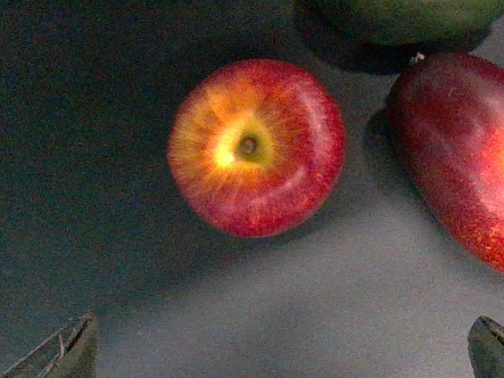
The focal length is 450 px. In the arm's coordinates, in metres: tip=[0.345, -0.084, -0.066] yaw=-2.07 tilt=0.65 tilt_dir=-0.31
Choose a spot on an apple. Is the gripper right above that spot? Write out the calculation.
Apple: at (257, 142)
Going straight down, the gripper lands at: (297, 300)
Gap right in the picture ≈ -0.014 m
Gap up in the picture ≈ 0.066 m
Picture right, in the arm's axes = (cos(yaw), sin(yaw)) = (cos(-2.07), sin(-2.07)) = (-0.479, -0.878)
Picture up, in the arm's axes = (-sin(yaw), cos(yaw)) = (0.878, -0.479)
Move = gap right * picture right + gap up * picture up = -0.014 * (-0.479, -0.878) + 0.066 * (0.878, -0.479) = (0.065, -0.019) m
Goal = tip + move = (0.345, -0.084) + (0.065, -0.019) = (0.410, -0.103) m
Distance to move = sqrt(0.065^2 + (-0.019)^2) = 0.068 m
Lined up (within 0.02 m)? 0.068 >= 0.02, so no
